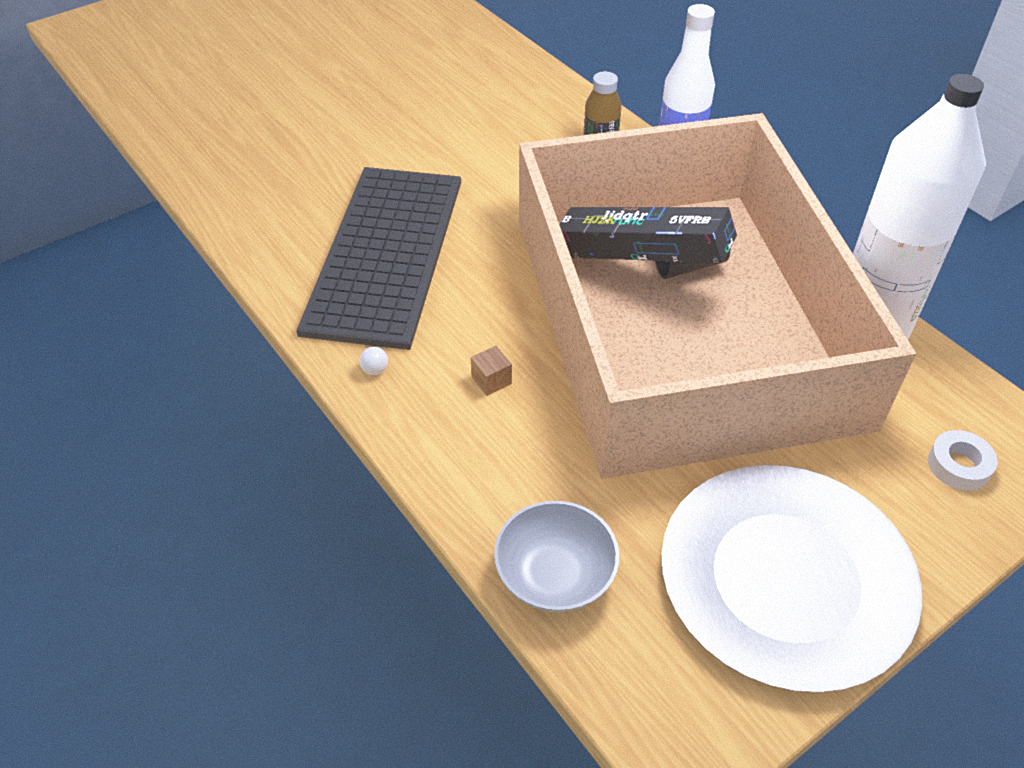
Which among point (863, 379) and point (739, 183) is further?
point (739, 183)

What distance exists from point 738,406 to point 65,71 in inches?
44.69

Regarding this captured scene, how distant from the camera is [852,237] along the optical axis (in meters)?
2.218

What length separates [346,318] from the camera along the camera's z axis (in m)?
1.101

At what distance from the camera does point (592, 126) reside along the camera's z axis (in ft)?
4.132

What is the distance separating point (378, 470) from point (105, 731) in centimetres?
81.9

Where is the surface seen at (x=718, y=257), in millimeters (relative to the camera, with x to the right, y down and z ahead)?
(219, -134, 1040)

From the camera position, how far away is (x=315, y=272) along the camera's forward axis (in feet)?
3.855

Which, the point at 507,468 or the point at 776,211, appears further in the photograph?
the point at 776,211

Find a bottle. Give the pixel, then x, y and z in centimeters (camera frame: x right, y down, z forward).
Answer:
[922, 200], at (39.2, -17.5, 93.5)

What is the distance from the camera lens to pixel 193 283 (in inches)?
83.49

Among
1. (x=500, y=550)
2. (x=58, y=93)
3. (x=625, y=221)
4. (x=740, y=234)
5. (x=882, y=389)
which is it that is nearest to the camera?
(x=500, y=550)

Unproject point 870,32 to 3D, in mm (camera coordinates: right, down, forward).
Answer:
(1022, -1002, 2791)

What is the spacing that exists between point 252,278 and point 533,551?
0.500 m

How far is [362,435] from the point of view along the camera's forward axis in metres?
1.015

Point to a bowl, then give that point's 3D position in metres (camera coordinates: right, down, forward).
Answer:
(556,556), at (0.042, 0.162, 0.917)

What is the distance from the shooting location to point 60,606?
1620 millimetres

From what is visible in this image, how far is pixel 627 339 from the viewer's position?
1099 mm

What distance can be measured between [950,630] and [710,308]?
32.56 inches
